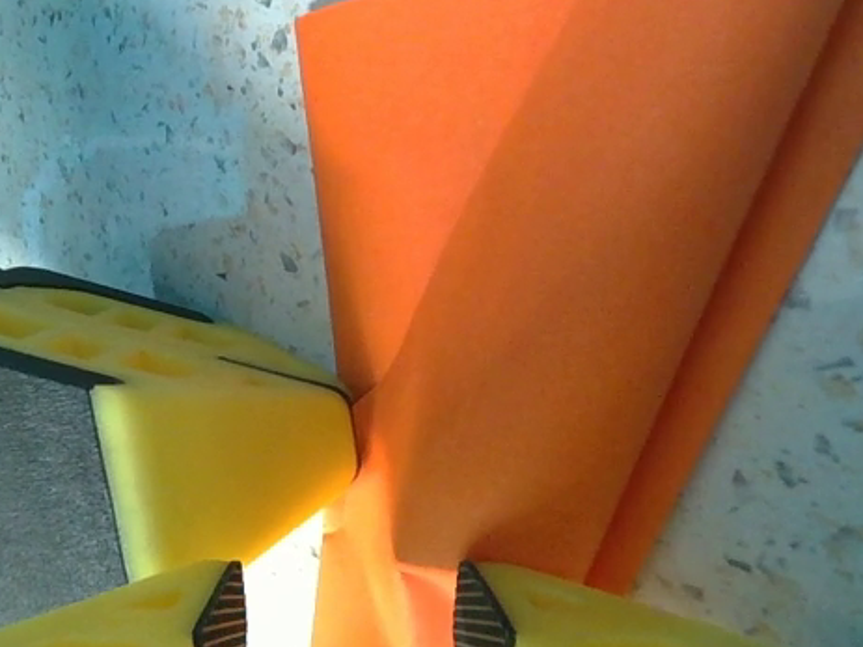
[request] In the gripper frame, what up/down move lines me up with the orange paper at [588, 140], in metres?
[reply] up by 0.056 m
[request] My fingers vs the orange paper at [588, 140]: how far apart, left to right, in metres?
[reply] right by 0.025 m
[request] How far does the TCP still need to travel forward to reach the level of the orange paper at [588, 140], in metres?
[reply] 0.010 m
